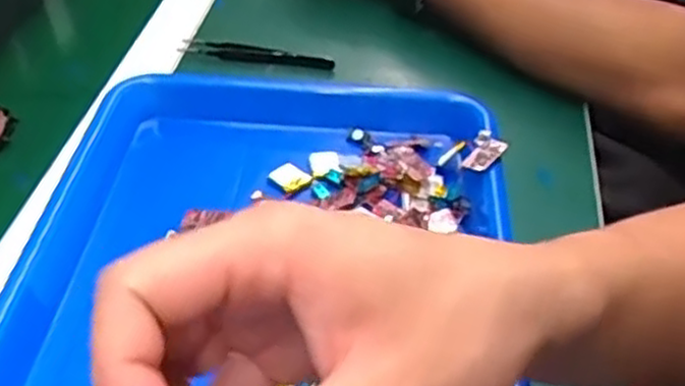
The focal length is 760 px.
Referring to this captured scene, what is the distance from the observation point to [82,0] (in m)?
1.312

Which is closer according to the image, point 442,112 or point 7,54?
point 442,112

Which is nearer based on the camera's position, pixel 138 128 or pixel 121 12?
pixel 138 128

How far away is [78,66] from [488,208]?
1108 millimetres

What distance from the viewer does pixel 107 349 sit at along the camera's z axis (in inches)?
7.20

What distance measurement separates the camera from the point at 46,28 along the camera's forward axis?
1331 mm

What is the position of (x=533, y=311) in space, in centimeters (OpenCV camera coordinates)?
(5.3, 3.3, 21.0)

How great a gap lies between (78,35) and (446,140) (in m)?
1.041

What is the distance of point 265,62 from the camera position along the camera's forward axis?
564 millimetres

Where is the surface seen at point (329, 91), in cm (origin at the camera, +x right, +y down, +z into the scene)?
(-0.9, -6.7, 49.8)

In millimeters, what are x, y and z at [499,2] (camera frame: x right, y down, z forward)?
(114, -139, 555)

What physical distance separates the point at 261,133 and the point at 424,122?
0.108 meters

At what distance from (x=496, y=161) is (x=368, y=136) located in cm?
9.3

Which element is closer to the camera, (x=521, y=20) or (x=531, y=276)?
(x=531, y=276)

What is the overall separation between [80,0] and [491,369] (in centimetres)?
127.5

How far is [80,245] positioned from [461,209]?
0.213m

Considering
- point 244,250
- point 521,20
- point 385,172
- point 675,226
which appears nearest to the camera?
point 244,250

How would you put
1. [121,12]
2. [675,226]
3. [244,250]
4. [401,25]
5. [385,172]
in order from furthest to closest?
[121,12] > [401,25] > [385,172] > [675,226] > [244,250]

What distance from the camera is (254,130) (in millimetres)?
503

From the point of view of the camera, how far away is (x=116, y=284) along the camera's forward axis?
0.616ft

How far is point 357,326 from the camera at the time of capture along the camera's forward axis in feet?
0.638

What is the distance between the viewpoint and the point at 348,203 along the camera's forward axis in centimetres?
43.2

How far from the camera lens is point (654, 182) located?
27.98 inches
